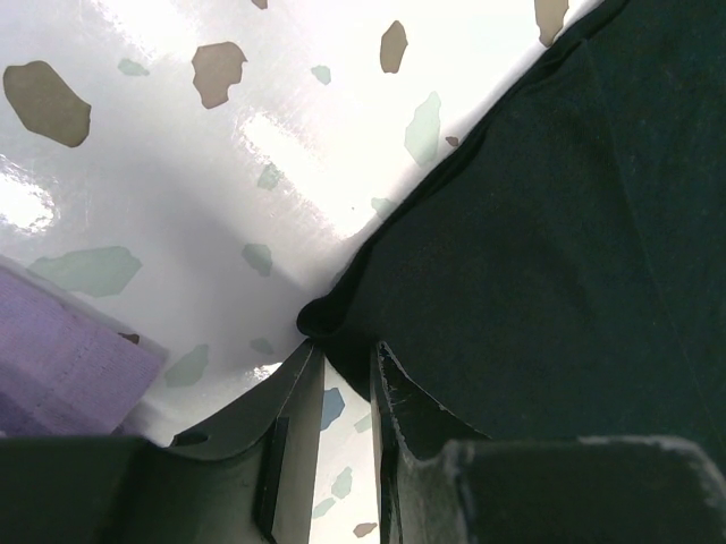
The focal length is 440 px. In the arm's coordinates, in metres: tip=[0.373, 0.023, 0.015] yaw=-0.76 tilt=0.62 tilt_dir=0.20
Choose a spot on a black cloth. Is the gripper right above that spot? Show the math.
Black cloth: at (542, 286)
Going straight down, the gripper lands at: (339, 339)
Offset right in the picture: about 0.087 m
Offset up in the picture: about 0.009 m
Picture right, in the arm's axes = (cos(yaw), sin(yaw)) = (cos(-0.76), sin(-0.76)) = (0.725, -0.689)
Picture up, in the arm's axes = (-sin(yaw), cos(yaw)) = (0.689, 0.725)
Move = offset right * picture right + offset up * picture up = 0.087 * (0.725, -0.689) + 0.009 * (0.689, 0.725) = (0.069, -0.053) m
Target = tip + move = (0.373, 0.023) + (0.069, -0.053) = (0.442, -0.030) m
Distance to move = sqrt(0.069^2 + (-0.053)^2) = 0.087 m
Lined up (within 0.02 m)? 0.087 >= 0.02, so no
